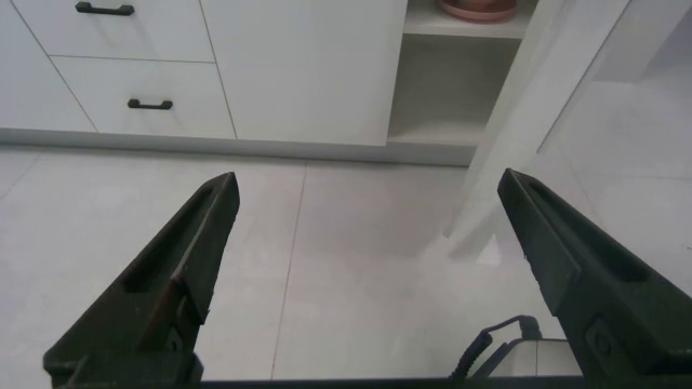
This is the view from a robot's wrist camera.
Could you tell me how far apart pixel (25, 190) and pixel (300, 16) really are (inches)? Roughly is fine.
approximately 33 inches

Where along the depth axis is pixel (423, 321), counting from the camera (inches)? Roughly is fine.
approximately 29 inches

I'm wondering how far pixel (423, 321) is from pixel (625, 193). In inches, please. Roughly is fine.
approximately 29 inches

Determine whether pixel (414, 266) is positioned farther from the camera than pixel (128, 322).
yes

